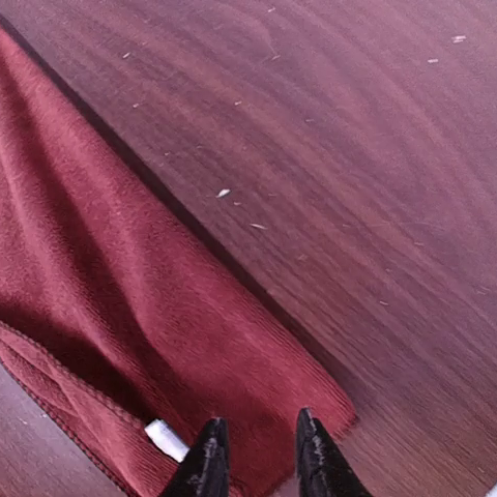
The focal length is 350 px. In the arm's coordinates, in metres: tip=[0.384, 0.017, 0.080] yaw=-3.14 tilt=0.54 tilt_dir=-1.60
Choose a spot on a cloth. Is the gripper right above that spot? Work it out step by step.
Cloth: pixel (119, 323)
Spot straight below the gripper: (259, 379)
Gap right in the image ≈ -0.068 m
Gap up in the image ≈ 0.026 m
Image right, in the arm's axes = (cos(yaw), sin(yaw)) = (cos(-3.14), sin(-3.14)) = (-1.000, -0.002)
Image up, in the arm's axes = (-sin(yaw), cos(yaw)) = (0.002, -1.000)
Move = gap right · image right + gap up · image up = -0.068 · (-1.000, -0.002) + 0.026 · (0.002, -1.000) = (0.068, -0.026) m
Goal = tip + move = (0.384, 0.017) + (0.068, -0.026) = (0.452, -0.009) m
Distance to move = √(0.068² + (-0.026)²) = 0.073 m
Lined up (within 0.02 m)? 0.073 ≥ 0.02, so no
